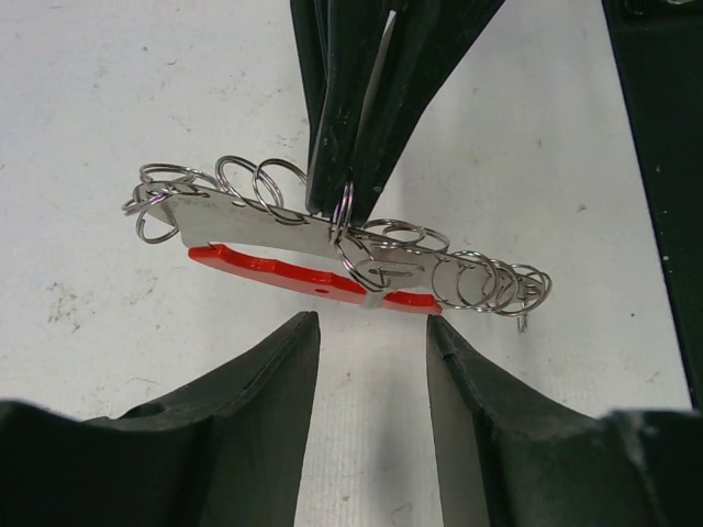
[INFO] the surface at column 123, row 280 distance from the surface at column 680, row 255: 326 mm
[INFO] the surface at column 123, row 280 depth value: 300 mm
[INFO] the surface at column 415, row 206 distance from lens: 287 mm
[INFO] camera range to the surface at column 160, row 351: 279 mm
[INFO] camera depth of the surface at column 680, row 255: 249 mm
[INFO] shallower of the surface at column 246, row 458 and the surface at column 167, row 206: the surface at column 246, row 458
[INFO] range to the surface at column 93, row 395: 275 mm
